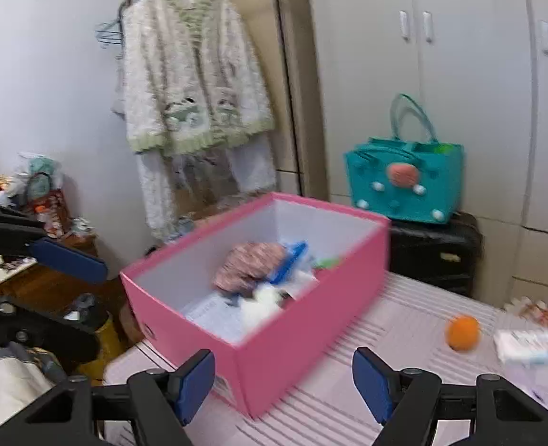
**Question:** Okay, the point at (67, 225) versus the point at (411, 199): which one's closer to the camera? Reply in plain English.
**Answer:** The point at (411, 199), it seems.

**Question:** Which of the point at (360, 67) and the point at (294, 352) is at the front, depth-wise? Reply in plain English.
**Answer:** The point at (294, 352) is the nearer one.

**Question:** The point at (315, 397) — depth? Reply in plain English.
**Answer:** 33.6 centimeters from the camera.

